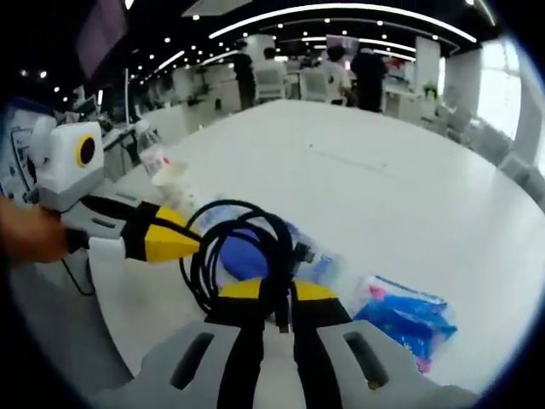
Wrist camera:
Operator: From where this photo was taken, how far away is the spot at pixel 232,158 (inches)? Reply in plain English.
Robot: In this image, the depth of the spot at pixel 232,158 is roughly 17.7 in.
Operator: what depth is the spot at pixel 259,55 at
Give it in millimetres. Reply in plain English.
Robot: From the lens, the spot at pixel 259,55 is about 2544 mm away.
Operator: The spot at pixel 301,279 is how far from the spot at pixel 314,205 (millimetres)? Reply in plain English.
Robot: In the real scene, the spot at pixel 314,205 and the spot at pixel 301,279 are separated by 135 mm, point to point.
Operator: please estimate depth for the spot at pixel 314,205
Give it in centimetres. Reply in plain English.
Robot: From where the picture was taken, the spot at pixel 314,205 is about 29.6 cm away.
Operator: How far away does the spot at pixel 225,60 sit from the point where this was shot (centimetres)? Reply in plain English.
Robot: The estimated depth of the spot at pixel 225,60 from the camera is 392.6 cm.
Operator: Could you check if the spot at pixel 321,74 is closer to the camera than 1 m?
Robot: no
